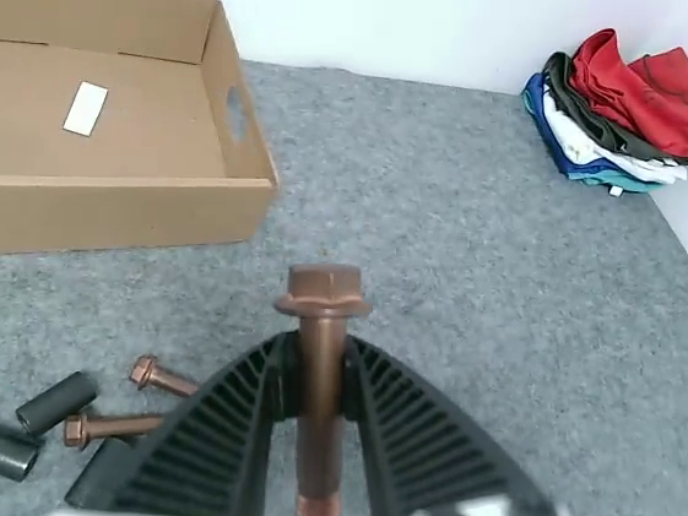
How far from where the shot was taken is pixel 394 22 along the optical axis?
21.16 inches

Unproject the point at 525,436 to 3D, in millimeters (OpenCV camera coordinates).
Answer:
(136, 134, 415)

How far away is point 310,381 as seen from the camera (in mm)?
119

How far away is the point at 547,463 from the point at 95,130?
1.341 feet

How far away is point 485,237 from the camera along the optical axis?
516 mm

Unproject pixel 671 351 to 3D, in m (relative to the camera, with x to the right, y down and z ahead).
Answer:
(0.320, 0.091, 0.540)

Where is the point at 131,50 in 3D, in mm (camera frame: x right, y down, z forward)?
(-169, -165, 443)

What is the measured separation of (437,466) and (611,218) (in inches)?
24.31

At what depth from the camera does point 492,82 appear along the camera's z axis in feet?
2.161

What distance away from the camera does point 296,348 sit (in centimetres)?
12.3

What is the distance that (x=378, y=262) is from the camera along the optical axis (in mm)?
445

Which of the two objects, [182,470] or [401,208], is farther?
[401,208]

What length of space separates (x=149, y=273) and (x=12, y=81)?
17.4cm

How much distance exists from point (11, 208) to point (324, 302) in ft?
0.831

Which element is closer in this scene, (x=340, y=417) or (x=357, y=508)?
(x=340, y=417)

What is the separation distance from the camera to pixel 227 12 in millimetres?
472

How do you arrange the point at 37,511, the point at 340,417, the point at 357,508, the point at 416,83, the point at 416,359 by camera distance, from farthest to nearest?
1. the point at 416,83
2. the point at 416,359
3. the point at 357,508
4. the point at 37,511
5. the point at 340,417

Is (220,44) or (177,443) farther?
(220,44)

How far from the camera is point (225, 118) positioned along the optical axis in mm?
429

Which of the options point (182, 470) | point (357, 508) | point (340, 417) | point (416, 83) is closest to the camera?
point (182, 470)

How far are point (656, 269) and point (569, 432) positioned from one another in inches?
10.54

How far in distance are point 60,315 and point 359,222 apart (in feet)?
0.761

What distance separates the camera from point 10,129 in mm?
370
